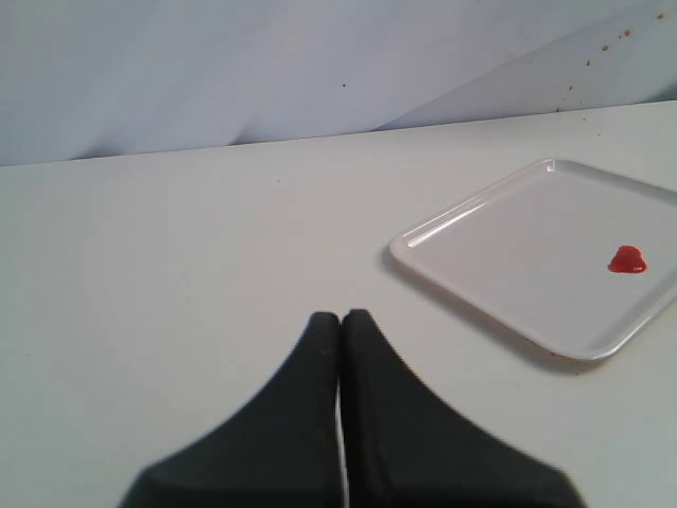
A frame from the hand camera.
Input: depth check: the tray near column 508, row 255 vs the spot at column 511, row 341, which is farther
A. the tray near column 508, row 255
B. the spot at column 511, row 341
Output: A.
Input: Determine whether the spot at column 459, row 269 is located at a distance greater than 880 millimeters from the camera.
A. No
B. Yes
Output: A.
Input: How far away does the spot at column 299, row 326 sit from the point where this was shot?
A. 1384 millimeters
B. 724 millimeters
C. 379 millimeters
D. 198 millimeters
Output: C.
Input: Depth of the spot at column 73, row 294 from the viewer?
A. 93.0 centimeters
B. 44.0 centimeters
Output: B.
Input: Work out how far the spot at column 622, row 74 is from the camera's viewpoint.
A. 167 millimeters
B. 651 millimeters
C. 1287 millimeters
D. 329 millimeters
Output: B.
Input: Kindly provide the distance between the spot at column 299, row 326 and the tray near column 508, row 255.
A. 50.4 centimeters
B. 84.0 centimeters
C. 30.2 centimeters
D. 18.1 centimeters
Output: D.
